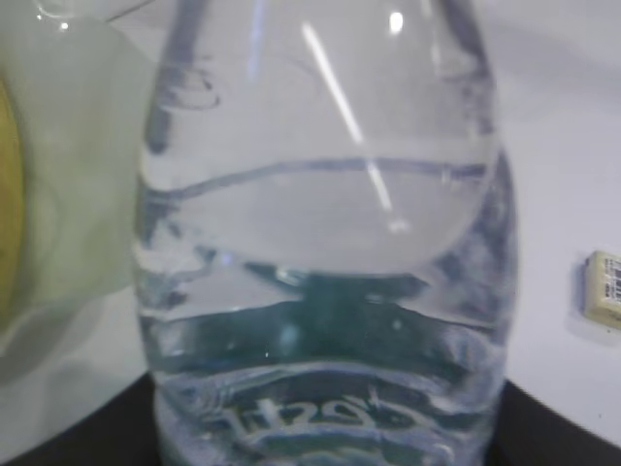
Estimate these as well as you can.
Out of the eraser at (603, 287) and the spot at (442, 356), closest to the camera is the spot at (442, 356).
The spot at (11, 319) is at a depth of 187 mm.
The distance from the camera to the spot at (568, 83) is 324 mm.
